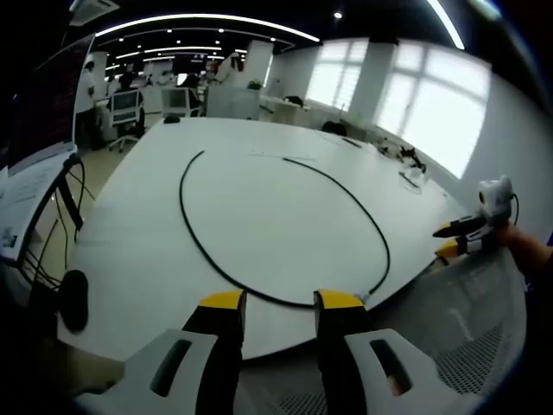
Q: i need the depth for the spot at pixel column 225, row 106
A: 122.9 centimetres.
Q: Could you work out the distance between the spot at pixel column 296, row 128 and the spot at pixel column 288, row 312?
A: 119.9 centimetres.
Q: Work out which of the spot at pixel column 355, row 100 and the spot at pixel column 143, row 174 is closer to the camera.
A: The spot at pixel column 143, row 174.
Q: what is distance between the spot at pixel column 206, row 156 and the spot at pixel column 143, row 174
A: 21.6 centimetres.
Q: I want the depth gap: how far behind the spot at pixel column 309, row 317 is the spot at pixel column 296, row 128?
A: 96.3 centimetres.
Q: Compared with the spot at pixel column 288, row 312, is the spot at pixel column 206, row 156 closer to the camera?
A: No.
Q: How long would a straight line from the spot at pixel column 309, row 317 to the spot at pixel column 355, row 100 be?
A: 342.7 centimetres.
